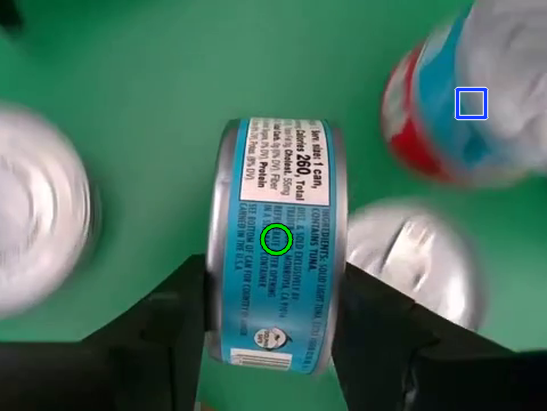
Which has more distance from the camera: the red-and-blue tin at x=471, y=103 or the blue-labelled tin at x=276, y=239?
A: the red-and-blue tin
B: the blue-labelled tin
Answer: A
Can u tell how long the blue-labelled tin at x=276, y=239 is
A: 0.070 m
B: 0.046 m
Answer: A
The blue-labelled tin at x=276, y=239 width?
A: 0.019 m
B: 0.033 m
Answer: B
